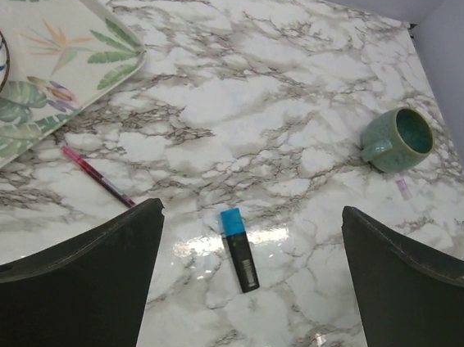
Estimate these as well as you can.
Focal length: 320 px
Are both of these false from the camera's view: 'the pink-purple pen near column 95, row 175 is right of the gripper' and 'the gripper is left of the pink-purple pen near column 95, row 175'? yes
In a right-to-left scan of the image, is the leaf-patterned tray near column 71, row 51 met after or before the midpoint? after
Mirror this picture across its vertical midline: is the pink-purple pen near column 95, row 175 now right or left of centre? right
